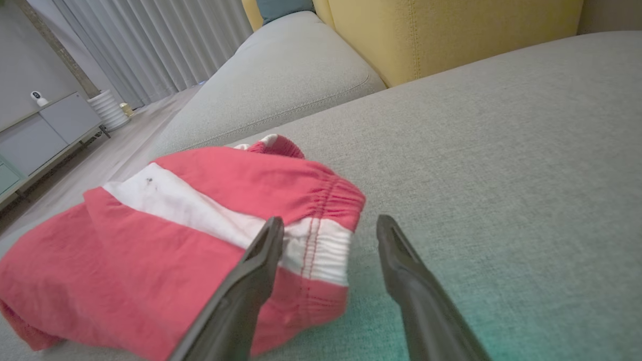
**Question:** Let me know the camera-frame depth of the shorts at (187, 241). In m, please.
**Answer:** 0.127m

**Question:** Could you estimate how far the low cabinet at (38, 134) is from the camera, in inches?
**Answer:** 78.7in

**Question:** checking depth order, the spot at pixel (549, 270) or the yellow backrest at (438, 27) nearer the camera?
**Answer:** The spot at pixel (549, 270)

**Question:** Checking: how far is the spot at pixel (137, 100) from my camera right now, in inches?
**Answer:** 138.3in

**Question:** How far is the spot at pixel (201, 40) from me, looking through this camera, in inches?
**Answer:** 127.0in

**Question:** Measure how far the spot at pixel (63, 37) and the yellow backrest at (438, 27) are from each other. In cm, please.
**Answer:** 399.0cm

